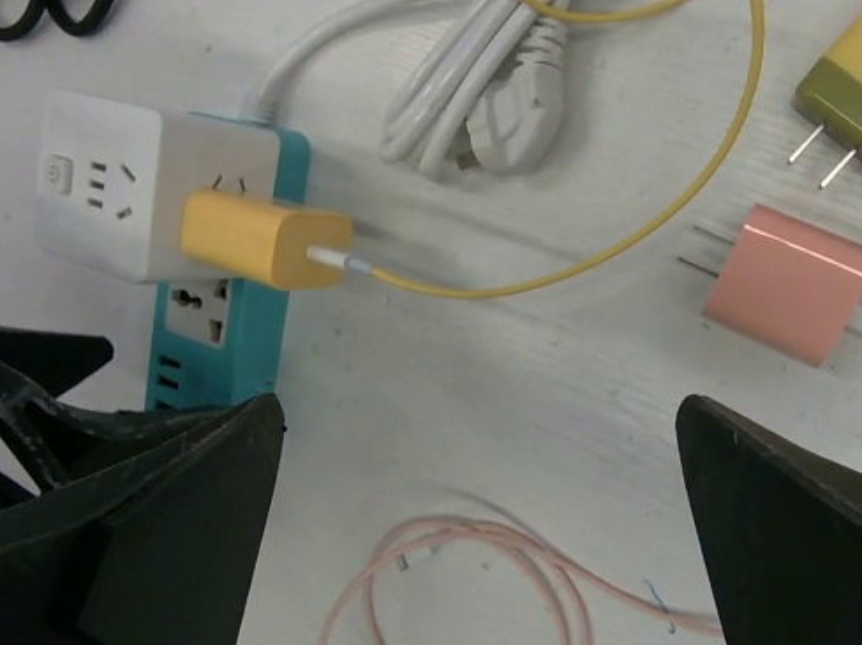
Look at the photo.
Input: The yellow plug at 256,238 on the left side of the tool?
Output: Yes
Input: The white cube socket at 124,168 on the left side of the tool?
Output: Yes
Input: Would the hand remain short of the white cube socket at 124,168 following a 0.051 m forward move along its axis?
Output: Yes
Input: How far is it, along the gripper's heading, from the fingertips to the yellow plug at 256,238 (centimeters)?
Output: 8.7
